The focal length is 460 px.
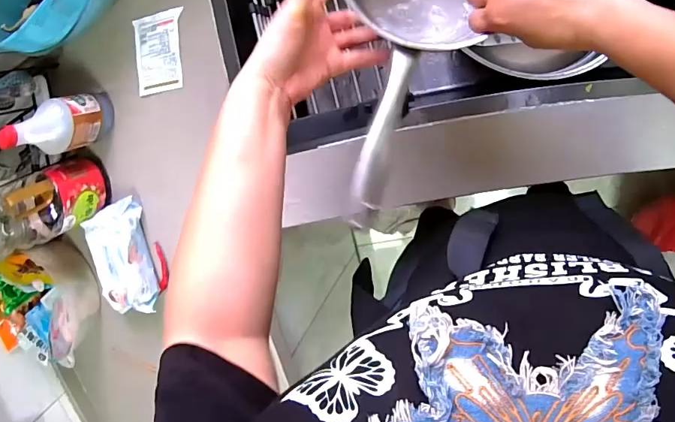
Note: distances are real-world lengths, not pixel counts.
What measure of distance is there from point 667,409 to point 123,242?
2.397 ft

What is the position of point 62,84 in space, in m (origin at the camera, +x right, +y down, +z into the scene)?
(-0.519, -0.252, 0.736)

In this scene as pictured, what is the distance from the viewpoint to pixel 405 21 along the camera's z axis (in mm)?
454

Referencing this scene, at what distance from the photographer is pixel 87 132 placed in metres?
0.658

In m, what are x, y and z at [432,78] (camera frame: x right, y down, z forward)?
(0.190, -0.279, 0.920)

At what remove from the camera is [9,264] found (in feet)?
2.282

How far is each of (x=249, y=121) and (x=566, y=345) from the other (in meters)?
0.294

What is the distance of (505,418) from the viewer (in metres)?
0.179

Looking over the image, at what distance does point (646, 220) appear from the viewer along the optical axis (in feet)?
3.233

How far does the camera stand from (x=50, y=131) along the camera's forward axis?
58.2cm

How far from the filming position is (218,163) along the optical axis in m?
0.374

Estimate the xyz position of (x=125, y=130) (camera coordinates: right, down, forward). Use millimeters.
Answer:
(-364, -146, 726)

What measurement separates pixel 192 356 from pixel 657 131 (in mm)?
600

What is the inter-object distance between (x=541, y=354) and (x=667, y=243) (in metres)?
0.833

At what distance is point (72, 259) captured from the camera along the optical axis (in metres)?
0.811

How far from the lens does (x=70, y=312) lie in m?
0.735

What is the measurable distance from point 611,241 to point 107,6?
0.780 m
